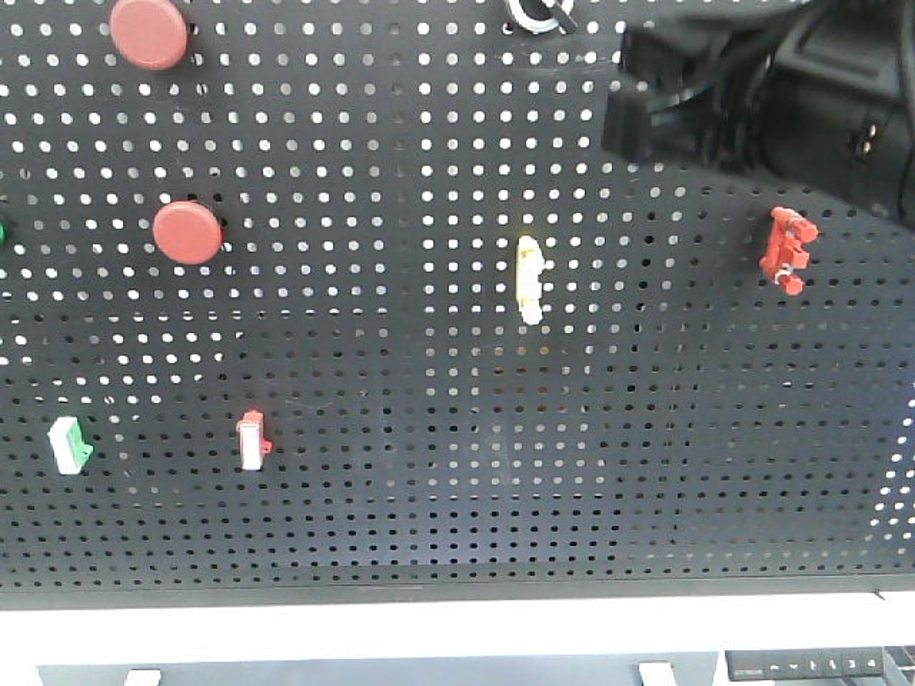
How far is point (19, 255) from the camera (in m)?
0.440
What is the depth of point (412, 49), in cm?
39.7
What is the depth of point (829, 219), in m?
0.453
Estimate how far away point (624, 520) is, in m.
0.556
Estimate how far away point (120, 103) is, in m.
0.404
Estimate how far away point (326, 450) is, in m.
0.515
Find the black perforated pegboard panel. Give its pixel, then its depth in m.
(305, 303), 0.462 m
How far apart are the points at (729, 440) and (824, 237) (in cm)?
15.9
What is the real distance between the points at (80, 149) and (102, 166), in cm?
1.4
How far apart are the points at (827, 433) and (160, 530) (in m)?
0.509
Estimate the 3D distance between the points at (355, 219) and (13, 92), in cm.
20.2
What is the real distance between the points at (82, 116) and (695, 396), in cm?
43.4
